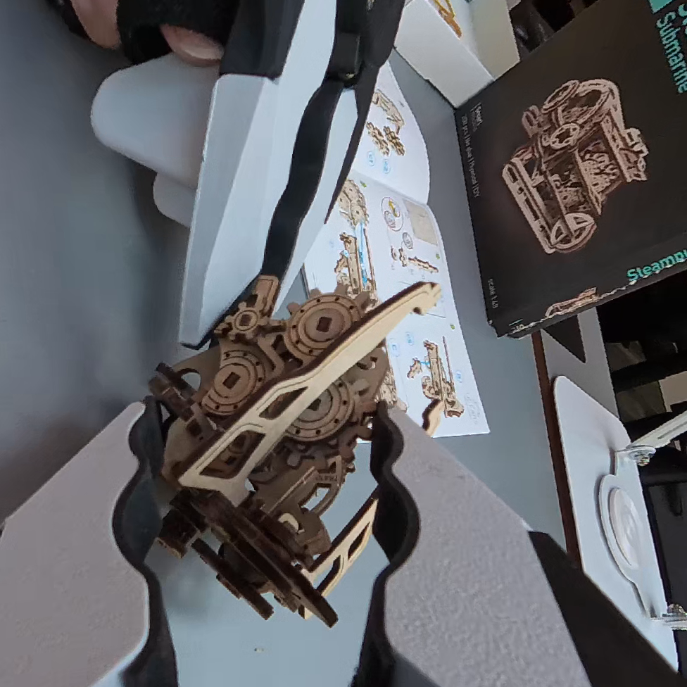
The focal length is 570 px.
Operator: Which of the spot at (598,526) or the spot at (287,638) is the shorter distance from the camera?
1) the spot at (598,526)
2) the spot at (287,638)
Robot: 2
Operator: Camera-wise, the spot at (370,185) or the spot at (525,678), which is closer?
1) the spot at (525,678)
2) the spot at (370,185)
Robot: 1
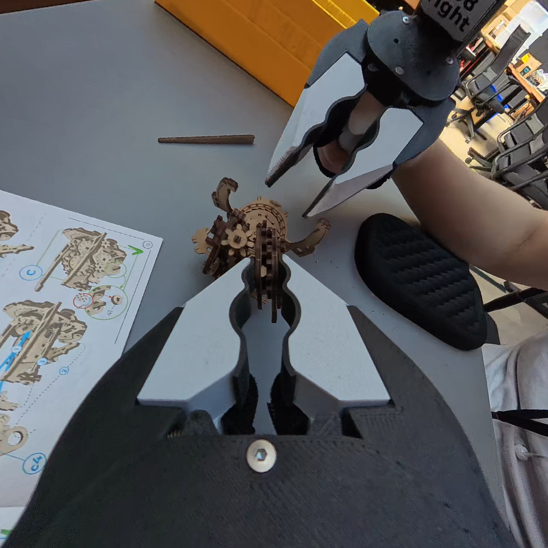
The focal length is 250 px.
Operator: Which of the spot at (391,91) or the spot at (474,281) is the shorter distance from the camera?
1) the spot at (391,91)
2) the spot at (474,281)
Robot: 1
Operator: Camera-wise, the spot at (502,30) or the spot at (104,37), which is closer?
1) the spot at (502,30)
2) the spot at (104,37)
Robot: 2
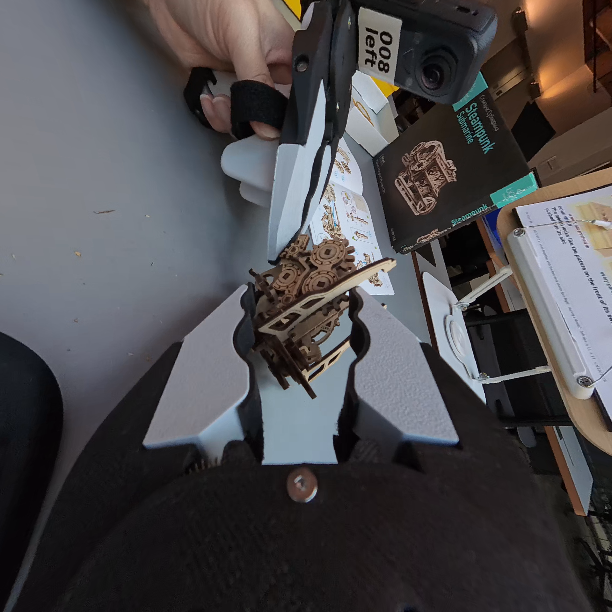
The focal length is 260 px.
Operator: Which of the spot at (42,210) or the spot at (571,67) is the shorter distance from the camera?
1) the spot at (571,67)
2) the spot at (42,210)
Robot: 2
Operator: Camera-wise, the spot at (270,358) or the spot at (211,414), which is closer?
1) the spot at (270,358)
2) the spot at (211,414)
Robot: 2
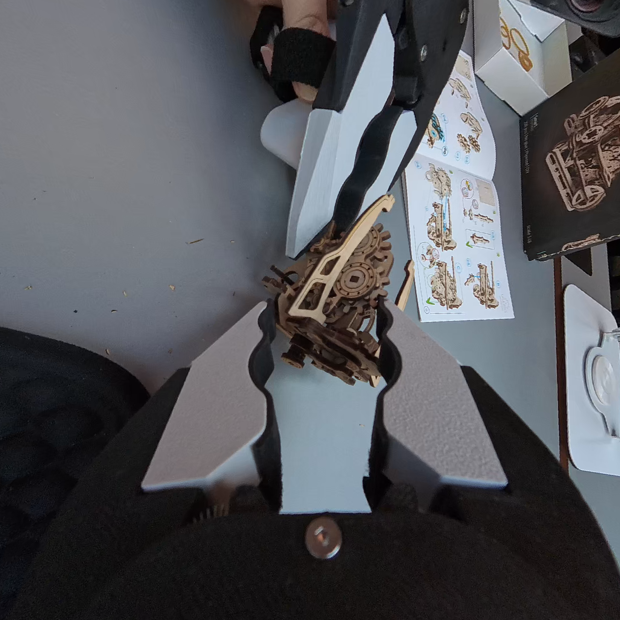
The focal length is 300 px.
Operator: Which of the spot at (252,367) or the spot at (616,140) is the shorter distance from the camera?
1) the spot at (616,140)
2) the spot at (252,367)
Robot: 2
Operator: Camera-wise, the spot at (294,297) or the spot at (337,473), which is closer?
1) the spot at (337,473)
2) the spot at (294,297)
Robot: 2
